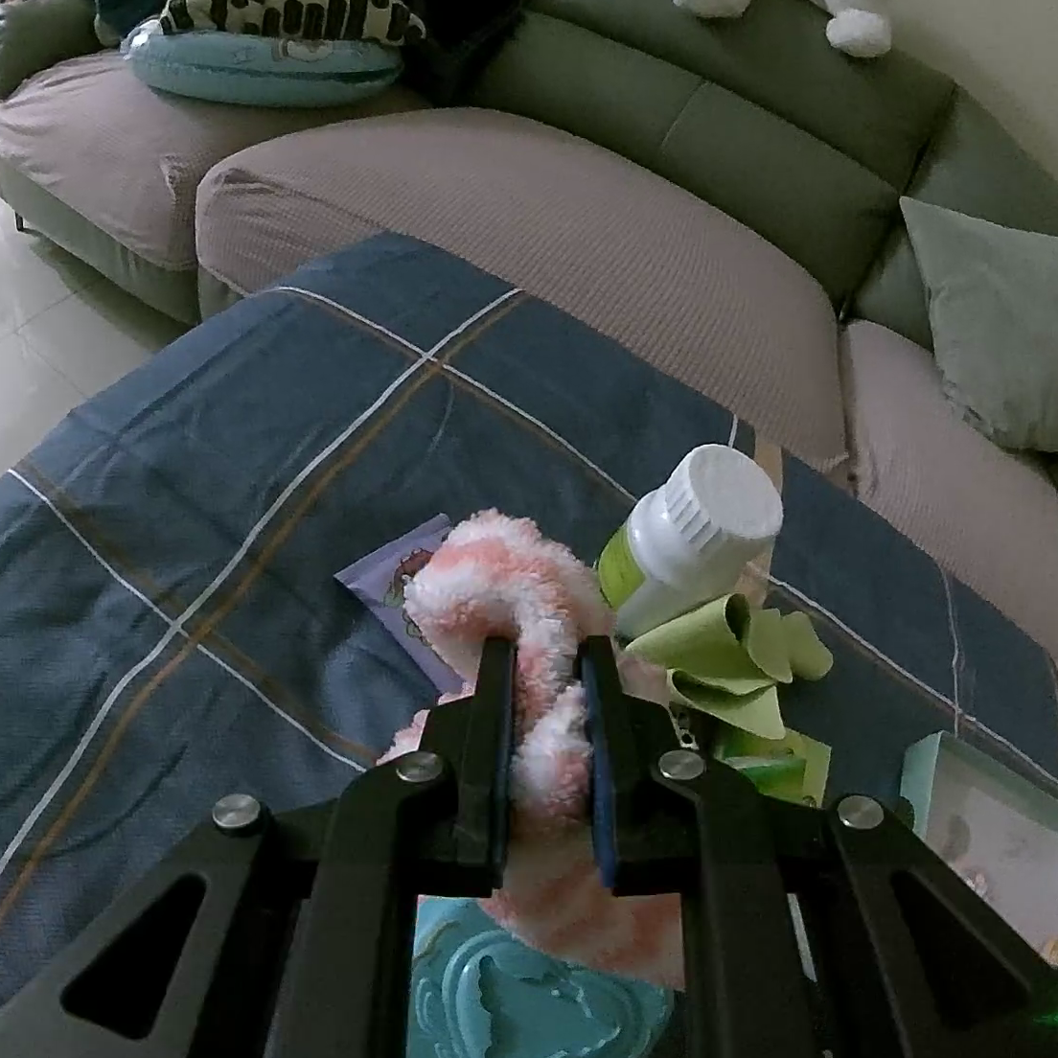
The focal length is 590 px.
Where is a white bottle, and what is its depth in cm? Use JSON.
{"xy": [687, 539], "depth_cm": 23.0}
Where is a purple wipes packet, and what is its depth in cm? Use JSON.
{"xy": [379, 578], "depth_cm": 24.7}
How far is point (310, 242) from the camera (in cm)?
50.9
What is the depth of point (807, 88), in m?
0.730
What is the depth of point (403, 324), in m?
0.356
